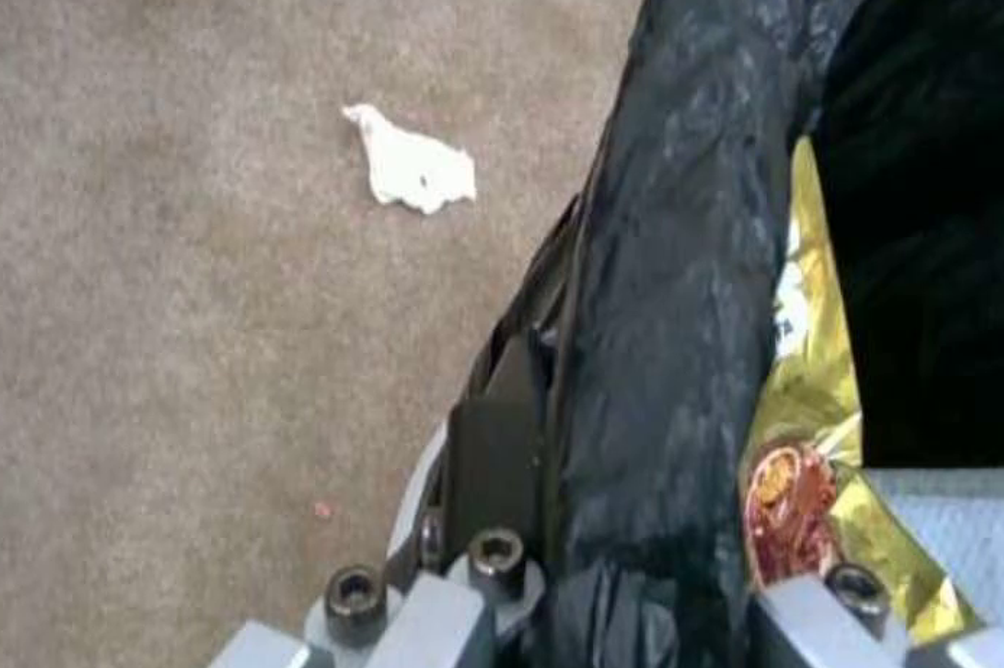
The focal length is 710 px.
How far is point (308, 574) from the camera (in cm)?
48.8
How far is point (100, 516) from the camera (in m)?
0.458
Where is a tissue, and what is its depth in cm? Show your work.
Position in the image: (411, 162)
Endpoints: (384, 204), (419, 133)
Apparent span = √((419 − 384)² + (204 − 133)²) = 79 px
True span ≈ 6.7 cm
Depth = focal length × true span / apparent span = 710 × 6.7 / 79 = 60.2 cm
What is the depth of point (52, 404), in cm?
47.2
